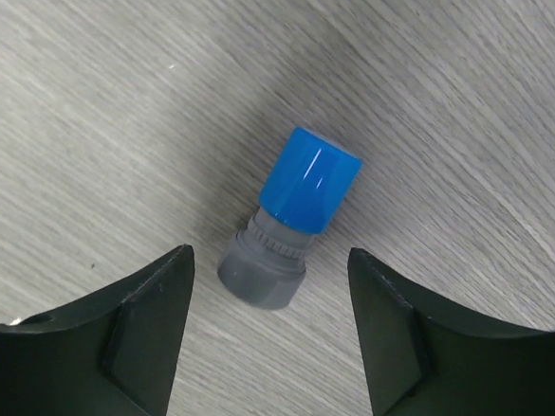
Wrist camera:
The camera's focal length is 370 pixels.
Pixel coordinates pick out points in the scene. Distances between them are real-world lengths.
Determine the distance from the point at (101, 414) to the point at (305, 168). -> The point at (101, 414) and the point at (305, 168) are 86 millimetres apart.
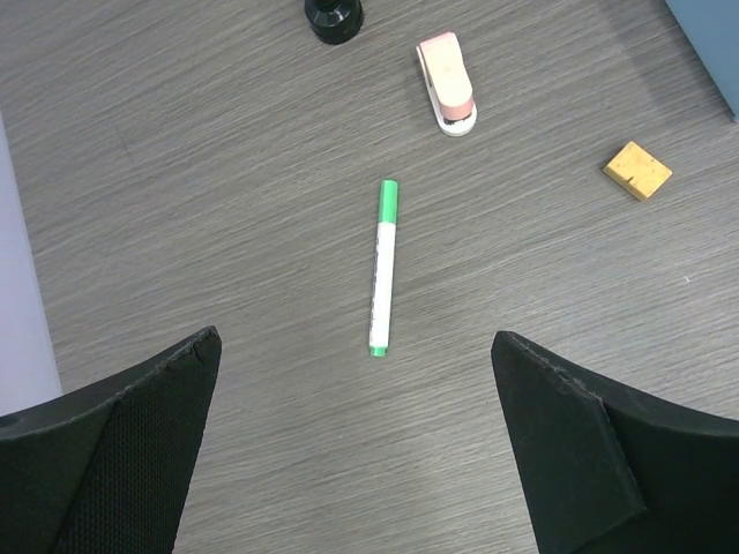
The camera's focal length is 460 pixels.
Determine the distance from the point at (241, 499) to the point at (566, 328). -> The point at (241, 499) and the point at (566, 328) are 261 millimetres apart.
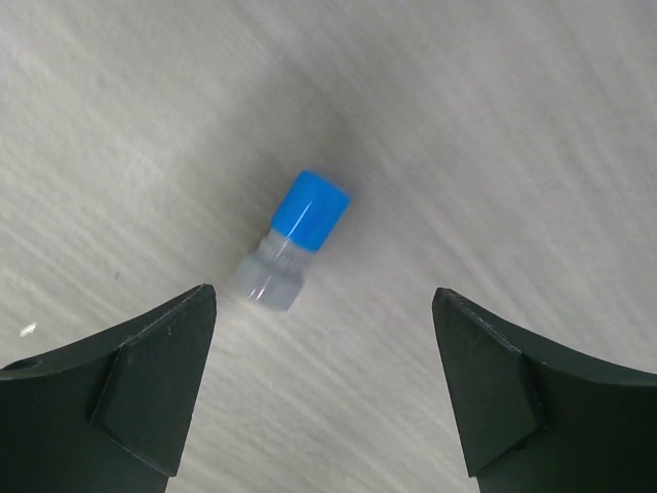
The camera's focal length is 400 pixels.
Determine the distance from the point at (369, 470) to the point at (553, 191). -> The point at (369, 470) and the point at (553, 191) are 212 millimetres apart.
